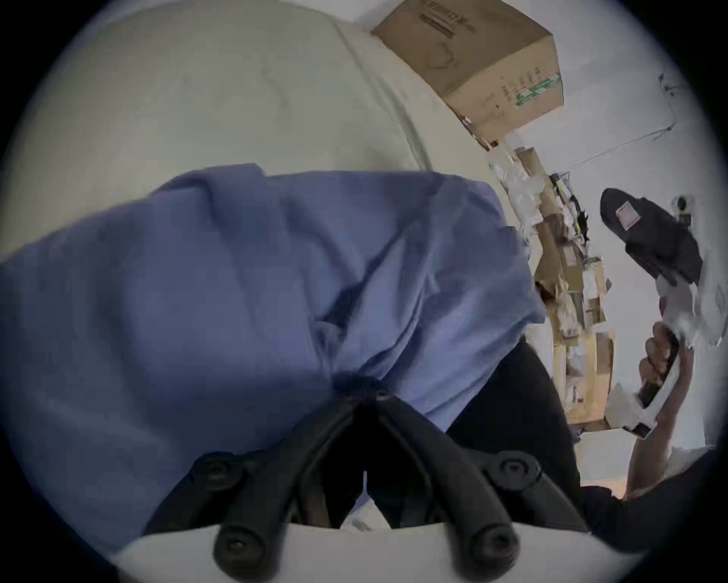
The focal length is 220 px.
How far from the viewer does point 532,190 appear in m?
0.524

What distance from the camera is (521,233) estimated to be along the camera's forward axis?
47.2 cm

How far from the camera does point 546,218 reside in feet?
3.620

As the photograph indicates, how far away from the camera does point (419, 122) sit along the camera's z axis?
234mm

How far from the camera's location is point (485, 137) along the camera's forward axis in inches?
28.27

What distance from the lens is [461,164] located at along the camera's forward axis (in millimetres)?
286

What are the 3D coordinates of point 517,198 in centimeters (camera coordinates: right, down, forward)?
(46.8, -28.8, 51.1)

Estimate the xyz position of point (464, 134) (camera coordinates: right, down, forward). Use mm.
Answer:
(253, -400, 413)

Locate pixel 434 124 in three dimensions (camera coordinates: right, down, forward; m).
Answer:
(0.116, -0.279, 0.276)

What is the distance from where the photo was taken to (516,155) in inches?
42.47

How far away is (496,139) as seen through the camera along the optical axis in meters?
0.747

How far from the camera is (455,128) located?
376 mm
